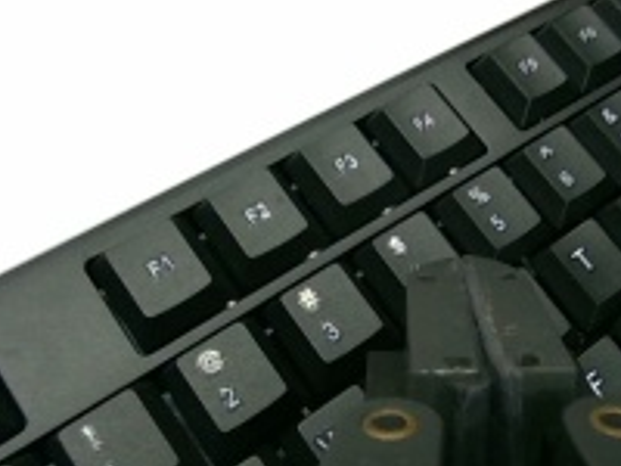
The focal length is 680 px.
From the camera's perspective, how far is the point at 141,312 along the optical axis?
110 millimetres

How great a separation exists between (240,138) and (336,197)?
1.60 inches

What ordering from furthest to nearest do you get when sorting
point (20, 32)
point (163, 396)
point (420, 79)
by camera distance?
point (20, 32)
point (420, 79)
point (163, 396)

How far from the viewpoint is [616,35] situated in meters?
0.146

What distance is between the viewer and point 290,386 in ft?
0.352

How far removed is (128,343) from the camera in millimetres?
112

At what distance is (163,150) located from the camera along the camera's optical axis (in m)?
0.151

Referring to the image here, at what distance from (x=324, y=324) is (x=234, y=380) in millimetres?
17

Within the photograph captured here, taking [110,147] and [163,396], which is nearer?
[163,396]

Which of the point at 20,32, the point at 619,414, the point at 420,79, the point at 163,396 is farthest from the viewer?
the point at 20,32

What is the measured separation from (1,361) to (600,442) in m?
0.089

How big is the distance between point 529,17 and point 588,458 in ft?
0.383

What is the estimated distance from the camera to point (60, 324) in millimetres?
112

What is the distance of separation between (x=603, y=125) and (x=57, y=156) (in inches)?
4.47

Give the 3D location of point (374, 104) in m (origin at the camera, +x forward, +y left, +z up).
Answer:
(0.134, -0.013, 0.025)

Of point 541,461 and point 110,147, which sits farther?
point 110,147

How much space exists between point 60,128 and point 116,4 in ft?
0.119

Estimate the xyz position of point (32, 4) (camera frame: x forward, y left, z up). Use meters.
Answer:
(0.166, 0.062, 0.052)

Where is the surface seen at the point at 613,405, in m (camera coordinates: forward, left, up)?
(0.067, -0.032, -0.018)

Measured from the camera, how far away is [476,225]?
0.121 metres

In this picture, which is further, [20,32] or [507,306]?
[20,32]

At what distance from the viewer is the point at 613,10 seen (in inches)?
5.90

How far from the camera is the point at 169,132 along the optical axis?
0.153 metres
